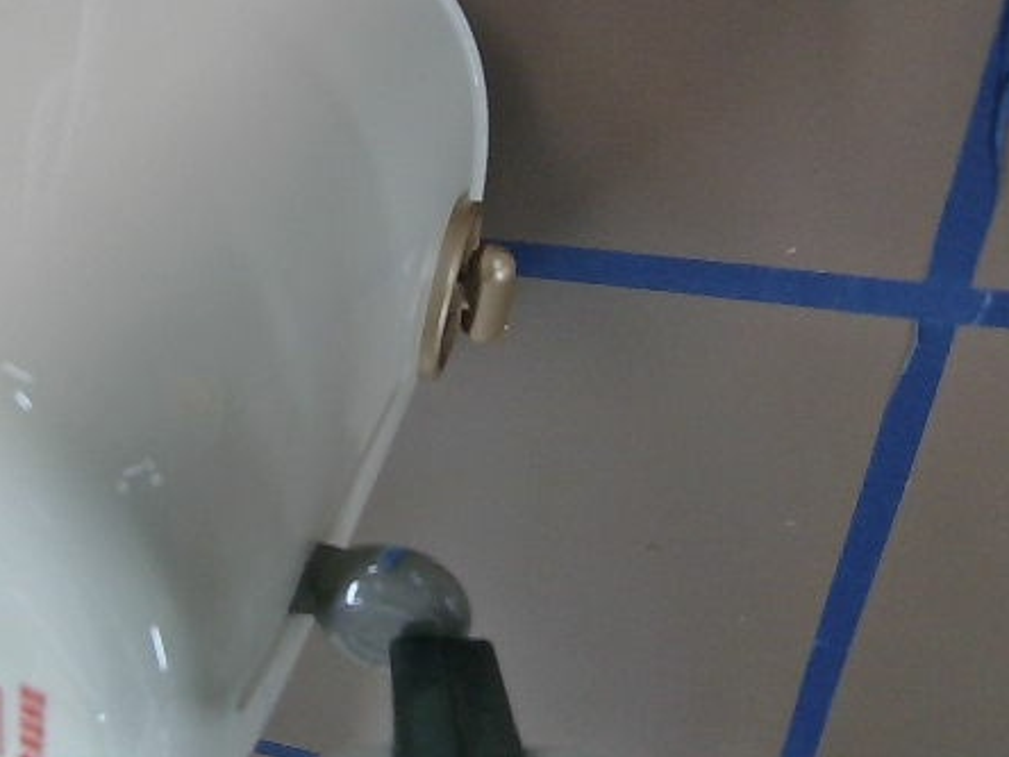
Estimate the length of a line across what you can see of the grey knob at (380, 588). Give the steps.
Physical span ≈ 1.8 cm
Endpoints: (379, 665), (382, 546)
Span in the image = sqrt((382 - 379)^2 + (665 - 546)^2) = 119 px
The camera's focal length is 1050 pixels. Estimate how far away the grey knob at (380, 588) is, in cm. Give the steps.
Depth = focal length * physical span / span in the image = 1050 * 1.8 / 119 = 15.9 cm
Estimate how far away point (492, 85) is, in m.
0.24
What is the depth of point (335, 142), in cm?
16.9
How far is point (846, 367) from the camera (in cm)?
25.5
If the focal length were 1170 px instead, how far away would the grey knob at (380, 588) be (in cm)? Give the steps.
Depth = focal length * physical span / span in the image = 1170 * 1.8 / 119 = 17.7 cm
